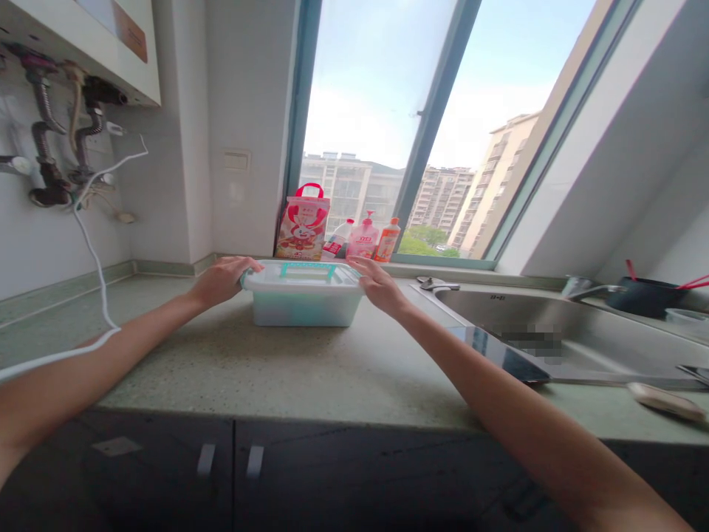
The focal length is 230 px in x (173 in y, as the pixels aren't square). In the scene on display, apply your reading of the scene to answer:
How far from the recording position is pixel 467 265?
1110 millimetres

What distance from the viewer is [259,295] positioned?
0.386 m

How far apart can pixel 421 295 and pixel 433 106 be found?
2.580 ft

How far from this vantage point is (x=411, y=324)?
0.373 metres

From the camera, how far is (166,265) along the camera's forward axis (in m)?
0.567

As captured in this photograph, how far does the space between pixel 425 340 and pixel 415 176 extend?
0.764 m

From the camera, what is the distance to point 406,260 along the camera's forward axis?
110.0 centimetres

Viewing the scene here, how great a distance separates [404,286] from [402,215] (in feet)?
1.179

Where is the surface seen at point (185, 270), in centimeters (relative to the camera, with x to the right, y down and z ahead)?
(-50.1, 1.8, 58.9)

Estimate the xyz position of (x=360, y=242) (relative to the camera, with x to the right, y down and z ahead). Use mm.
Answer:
(18, -113, 864)

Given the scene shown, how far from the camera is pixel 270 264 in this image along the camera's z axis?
481 millimetres

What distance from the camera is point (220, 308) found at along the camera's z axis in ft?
1.422

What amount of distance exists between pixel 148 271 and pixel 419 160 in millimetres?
1015

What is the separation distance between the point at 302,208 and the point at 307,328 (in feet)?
1.627

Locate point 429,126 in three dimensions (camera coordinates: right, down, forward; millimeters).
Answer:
(235, -598, 812)

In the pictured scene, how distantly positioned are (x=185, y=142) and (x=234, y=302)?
20.57 inches

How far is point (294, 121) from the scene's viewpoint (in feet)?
2.321

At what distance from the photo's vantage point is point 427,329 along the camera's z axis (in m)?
0.357
